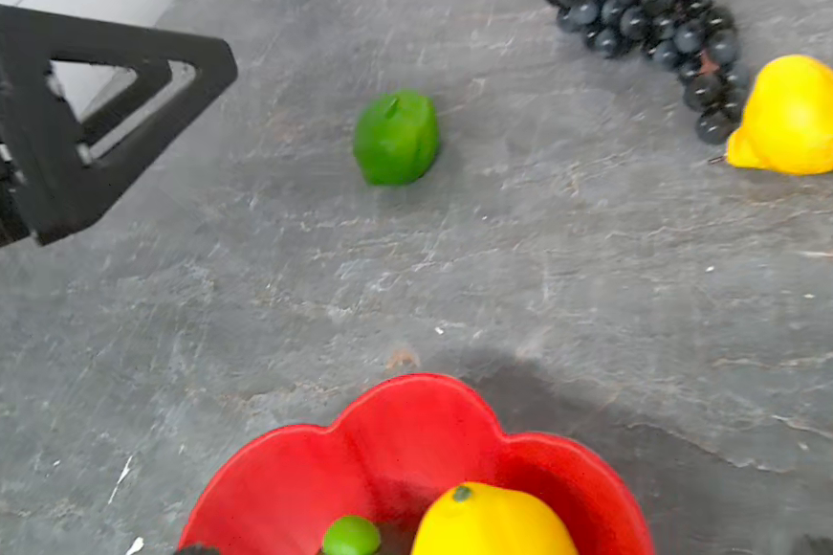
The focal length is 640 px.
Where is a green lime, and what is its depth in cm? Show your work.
Position in the image: (394, 136)
Opposite edges: (353, 145), (438, 131)
Apparent size = √((438 - 353)² + (145 - 131)²) = 86 px
Physical size ≈ 5.5 cm
Distance = focal length × physical size / apparent size = 640 × 5.5 / 86 = 40.9 cm
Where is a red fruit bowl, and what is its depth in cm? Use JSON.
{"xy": [420, 439], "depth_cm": 29.4}
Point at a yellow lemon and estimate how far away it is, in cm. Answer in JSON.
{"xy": [796, 132], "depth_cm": 30.6}
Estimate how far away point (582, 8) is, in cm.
41.3
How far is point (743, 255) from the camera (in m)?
0.325
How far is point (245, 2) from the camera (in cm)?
65.2
